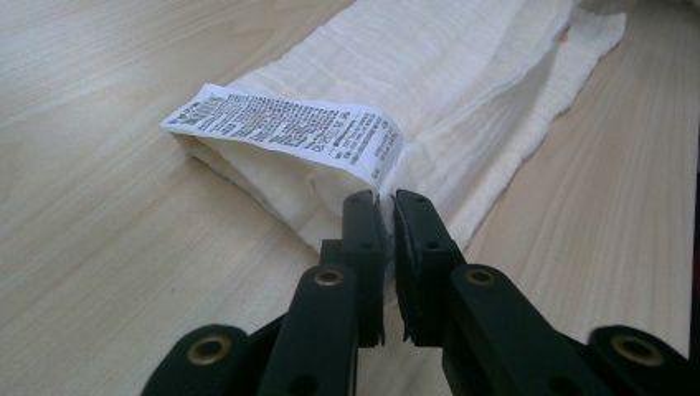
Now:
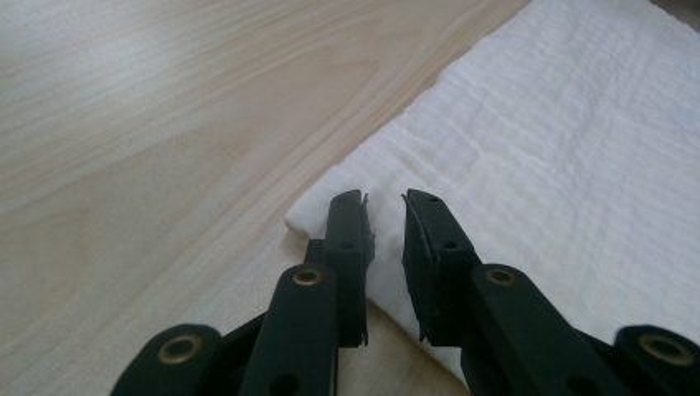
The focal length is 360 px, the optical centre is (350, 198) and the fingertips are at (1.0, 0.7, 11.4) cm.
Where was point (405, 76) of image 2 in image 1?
[295, 38]
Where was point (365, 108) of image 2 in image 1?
[258, 63]
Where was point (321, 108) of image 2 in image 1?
[219, 65]
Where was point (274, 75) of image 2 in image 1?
[182, 43]
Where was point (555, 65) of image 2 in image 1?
[413, 16]
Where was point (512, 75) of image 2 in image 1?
[374, 25]
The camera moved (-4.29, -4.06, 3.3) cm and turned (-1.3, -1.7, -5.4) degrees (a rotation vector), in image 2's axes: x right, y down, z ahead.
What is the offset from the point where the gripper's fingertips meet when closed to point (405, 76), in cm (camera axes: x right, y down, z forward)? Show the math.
In image 1: (295, 38)
Lens distortion: small
With the camera's turn undone = (295, 38) rotated by (1.3, 1.7, 5.4) degrees = (321, 25)
Parallax in x = 321 − 405 = -84 px
Pixels from centre = 321 − 350 = -29 px
Depth = (focal length × move right − pixels from centre × move ahead) / parallax = (360 × (-4.29) − (-29) × 3.3) / (-84) = (-1544.4 − (-95.7)) / (-84) = -1448.7 / (-84) = 17.2 cm
Right of the camera = (x − centre x) × depth / focal length = (405 − 350) × 17.2 / 360 = 2.6 cm
Down from the camera = (y − centre y) × depth / focal length = (76 − 198) × 17.2 / 360 = -5.8 cm
From the fingertips = (right, down, depth) − fingertips = (2.6, -5.8, 17.2) − (1.0, 0.7, 11.4) = (1.6, -6.5, 5.8) cm
Between the fingers? no
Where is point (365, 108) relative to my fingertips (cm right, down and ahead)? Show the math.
In image 1: (258, 63)
Lens distortion: small
With the camera's turn undone = (258, 63) rotated by (1.3, 1.7, 5.4) degrees = (282, 47)
Parallax in x = 282 − 365 = -83 px
Pixels from centre = 282 − 350 = -68 px
Depth = (focal length × move right − pixels from centre × move ahead) / parallax = (360 × (-4.29) − (-68) × 3.3) / (-83) = (-1544.4 − (-224.4)) / (-83) = -1320 / (-83) = 15.9 cm
Right of the camera = (x − centre x) × depth / focal length = (365 − 350) × 15.9 / 360 = 0.7 cm
Down from the camera = (y − centre y) × depth / focal length = (108 − 198) × 15.9 / 360 = -4.0 cm
From the fingertips = (right, down, depth) − fingertips = (0.7, -4.0, 15.9) − (1.0, 0.7, 11.4) = (-0.3, -4.7, 4.5) cm
Between the fingers? no
